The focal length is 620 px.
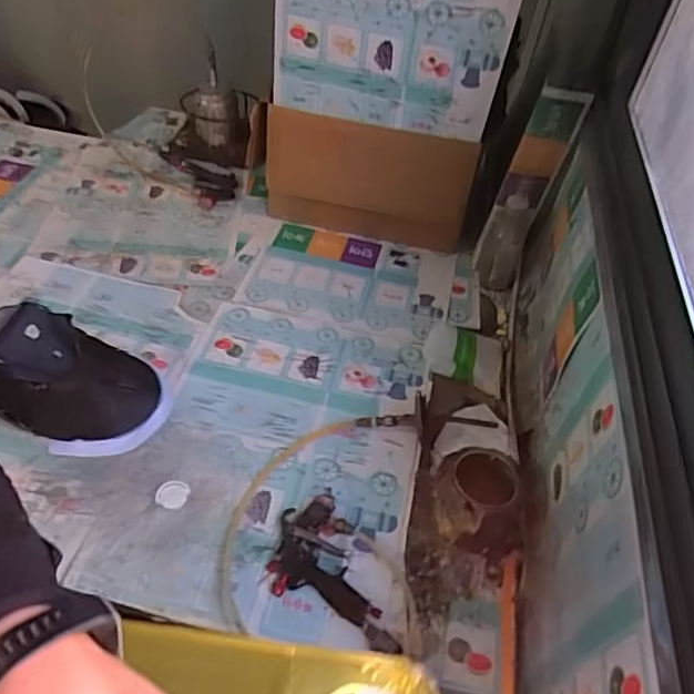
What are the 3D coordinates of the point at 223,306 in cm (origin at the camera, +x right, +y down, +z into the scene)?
(-22.4, -7.7, 112.0)

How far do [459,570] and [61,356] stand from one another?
2.025 ft

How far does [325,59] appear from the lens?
3.473ft

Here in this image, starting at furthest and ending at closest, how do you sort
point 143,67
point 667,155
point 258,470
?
point 143,67, point 258,470, point 667,155

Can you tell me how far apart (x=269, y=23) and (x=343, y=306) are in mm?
520

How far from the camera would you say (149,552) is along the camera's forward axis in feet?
2.614

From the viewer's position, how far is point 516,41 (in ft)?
3.701

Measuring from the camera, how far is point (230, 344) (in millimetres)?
1054

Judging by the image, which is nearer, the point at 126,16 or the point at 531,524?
the point at 531,524

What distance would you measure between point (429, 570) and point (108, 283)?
0.749 metres

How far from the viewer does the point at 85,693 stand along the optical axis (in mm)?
252

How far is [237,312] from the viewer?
3.639 ft

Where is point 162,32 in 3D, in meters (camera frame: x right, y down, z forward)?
(-0.381, -0.653, 1.248)

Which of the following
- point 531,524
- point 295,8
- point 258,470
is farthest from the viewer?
point 295,8

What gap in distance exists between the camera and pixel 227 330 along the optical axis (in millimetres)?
1074

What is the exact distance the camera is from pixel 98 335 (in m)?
1.041

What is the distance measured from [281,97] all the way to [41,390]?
65.7 centimetres

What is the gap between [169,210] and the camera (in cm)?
131.2

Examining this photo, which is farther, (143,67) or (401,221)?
(143,67)

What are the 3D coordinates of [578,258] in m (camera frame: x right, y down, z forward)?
(0.335, -0.130, 0.892)

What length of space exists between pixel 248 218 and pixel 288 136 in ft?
0.709

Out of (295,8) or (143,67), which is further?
(143,67)

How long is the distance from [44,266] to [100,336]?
0.745 ft
